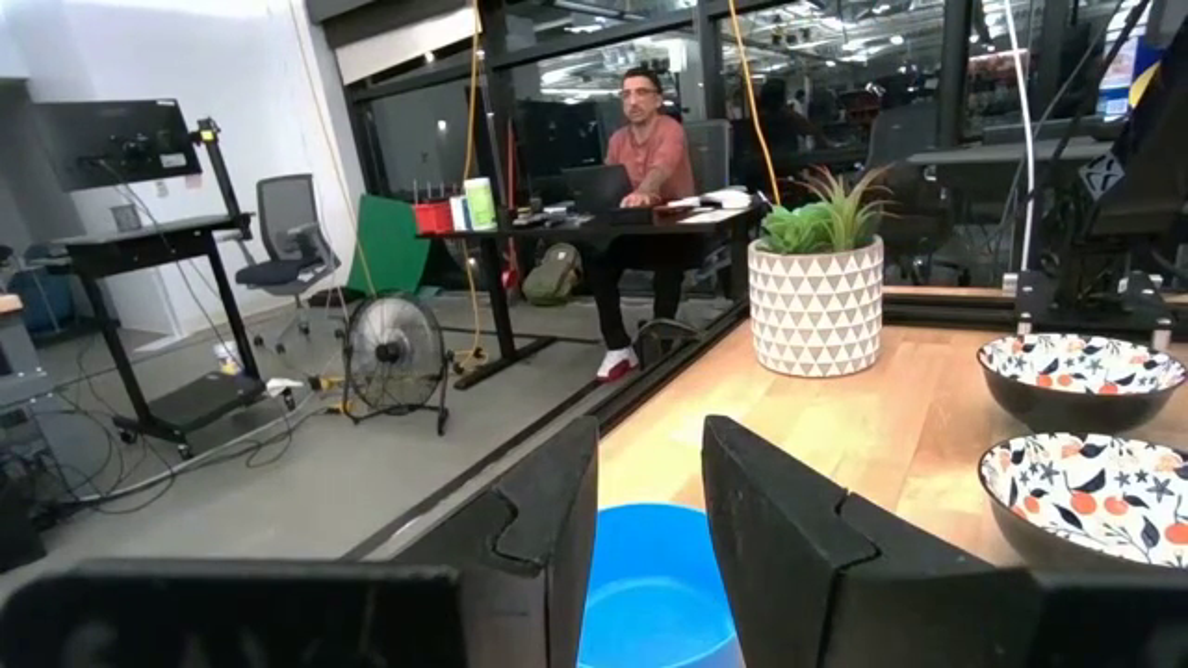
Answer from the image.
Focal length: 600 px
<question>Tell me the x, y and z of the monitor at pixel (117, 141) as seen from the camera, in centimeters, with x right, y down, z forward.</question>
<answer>(-209.7, -86.9, 259.0)</answer>
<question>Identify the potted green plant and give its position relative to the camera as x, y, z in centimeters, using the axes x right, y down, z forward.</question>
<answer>(20.2, -7.8, 56.5)</answer>
